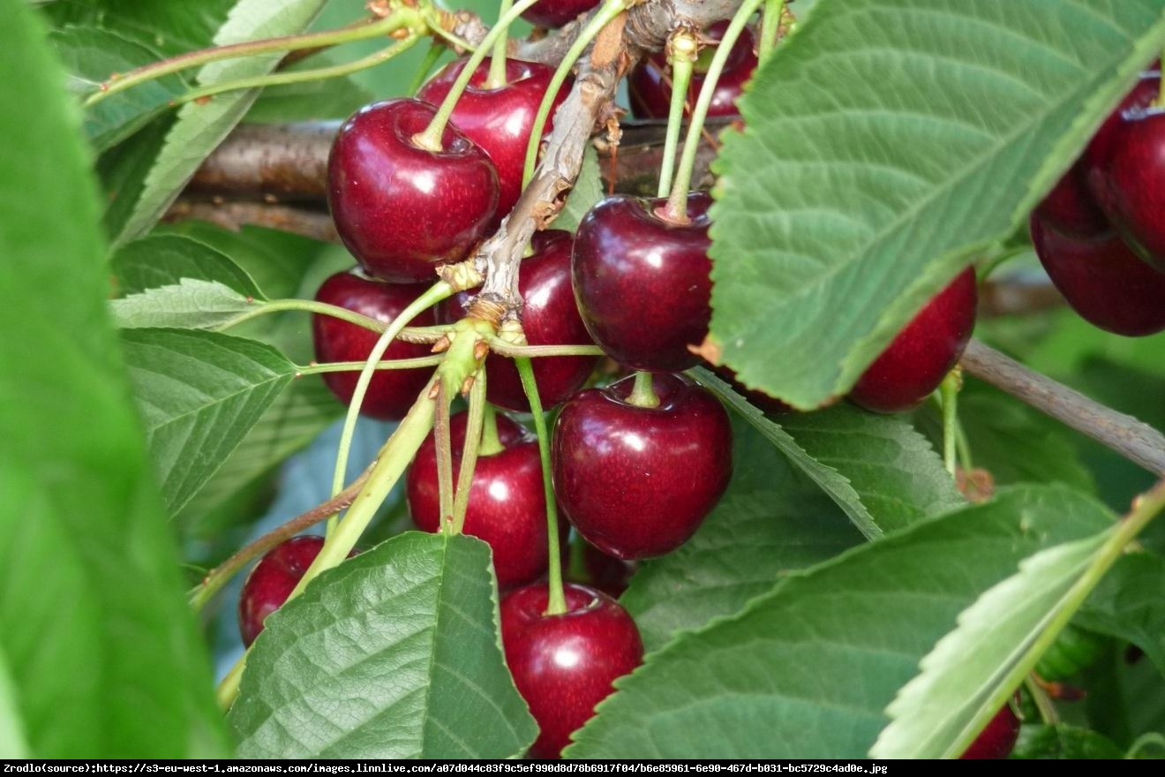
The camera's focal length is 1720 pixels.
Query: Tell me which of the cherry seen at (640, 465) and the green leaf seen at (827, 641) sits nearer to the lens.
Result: the green leaf
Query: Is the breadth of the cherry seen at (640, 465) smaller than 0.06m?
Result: yes
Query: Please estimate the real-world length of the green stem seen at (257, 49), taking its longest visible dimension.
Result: 0.054m
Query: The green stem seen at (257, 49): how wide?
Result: 0.002m
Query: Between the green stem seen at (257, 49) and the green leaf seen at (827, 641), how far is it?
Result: 0.132m
